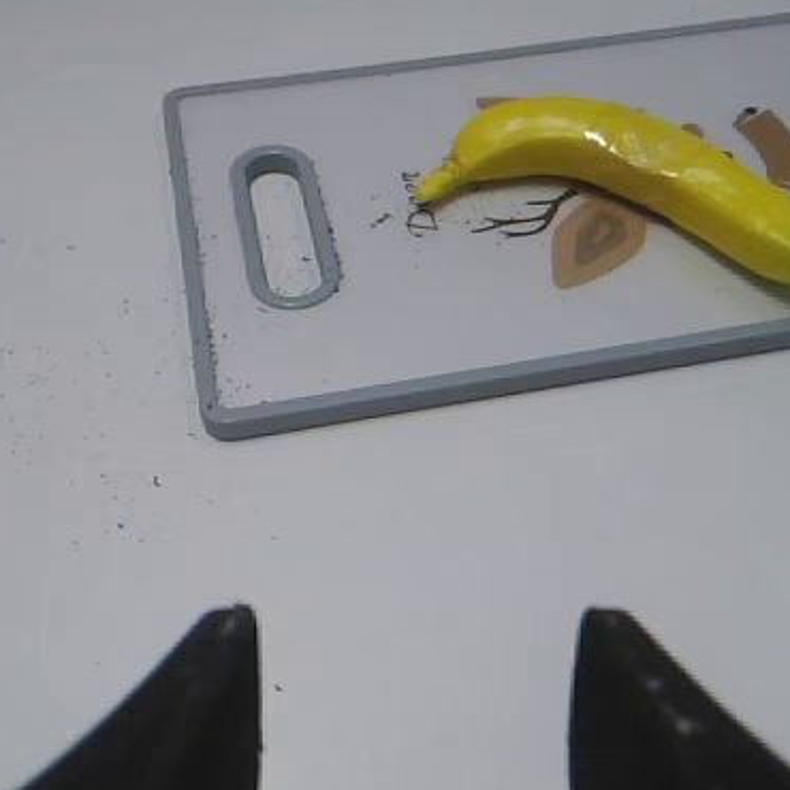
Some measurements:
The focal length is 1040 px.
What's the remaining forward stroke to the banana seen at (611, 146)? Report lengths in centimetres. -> Projected onto the approach axis, the distance from the fingertips to the banana seen at (611, 146) comes to 37.4 centimetres.
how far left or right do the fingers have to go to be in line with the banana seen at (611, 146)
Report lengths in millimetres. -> To line the gripper up with the banana seen at (611, 146), it needs to move 91 millimetres right.
